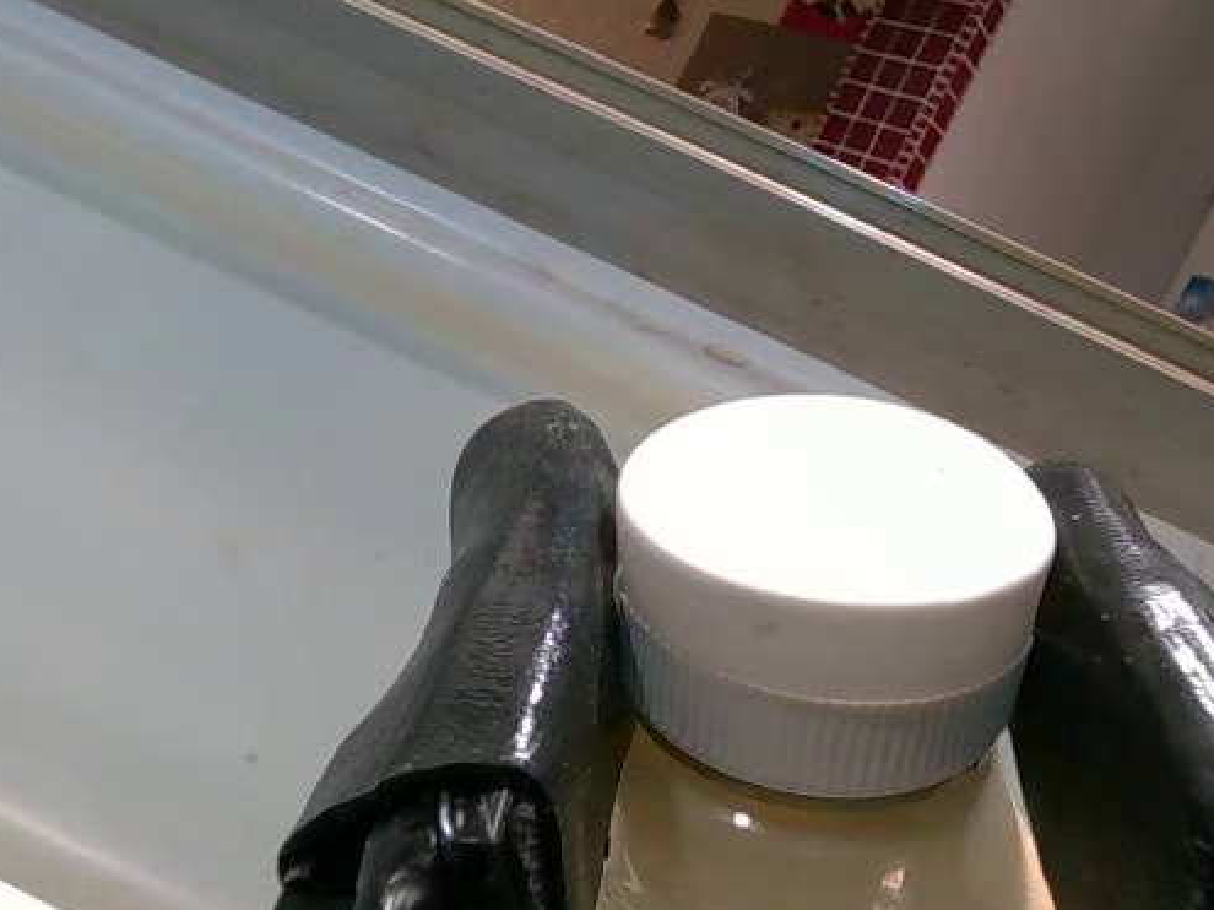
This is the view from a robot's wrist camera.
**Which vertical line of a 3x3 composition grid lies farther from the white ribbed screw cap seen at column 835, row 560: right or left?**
Left

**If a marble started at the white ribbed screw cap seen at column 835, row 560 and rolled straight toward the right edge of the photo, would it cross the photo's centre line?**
No

